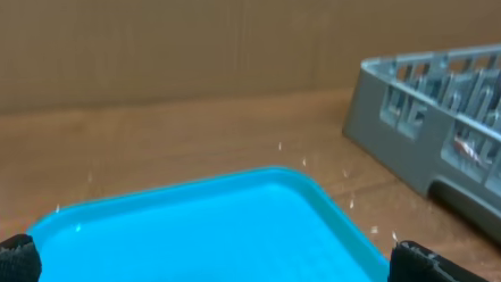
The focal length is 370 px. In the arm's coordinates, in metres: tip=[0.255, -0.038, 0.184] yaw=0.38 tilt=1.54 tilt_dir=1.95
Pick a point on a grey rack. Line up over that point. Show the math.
Grey rack: at (453, 130)
Where the gripper would land: below the image
Gap right in the image ≈ 0.250 m
Gap up in the image ≈ 0.264 m
Image right, in the arm's axes = (cos(yaw), sin(yaw)) = (cos(0.38), sin(0.38)) = (0.929, 0.371)
Image up, in the arm's axes = (-sin(yaw), cos(yaw)) = (-0.371, 0.929)
Move = gap right · image right + gap up · image up = 0.250 · (0.929, 0.371) + 0.264 · (-0.371, 0.929) = (0.134, 0.338) m
Goal = tip + move = (0.255, -0.038) + (0.134, 0.338) = (0.389, 0.300) m
Length of the move = √(0.134² + 0.338²) = 0.364 m
Lined up before the move (within 0.02 m)? 0.364 ≥ 0.02, so no
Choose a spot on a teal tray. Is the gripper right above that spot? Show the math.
Teal tray: at (193, 220)
Where the gripper would land: below the image
Gap right in the image ≈ -0.018 m
Gap up in the image ≈ 0.219 m
Image right, in the arm's axes = (cos(yaw), sin(yaw)) = (cos(0.38), sin(0.38)) = (0.929, 0.371)
Image up, in the arm's axes = (-sin(yaw), cos(yaw)) = (-0.371, 0.929)
Move = gap right · image right + gap up · image up = -0.018 · (0.929, 0.371) + 0.219 · (-0.371, 0.929) = (-0.098, 0.197) m
Goal = tip + move = (0.255, -0.038) + (-0.098, 0.197) = (0.157, 0.159) m
Length of the move = √((-0.098)² + 0.197²) = 0.220 m
Lined up (within 0.02 m)? 0.220 ≥ 0.02, so no
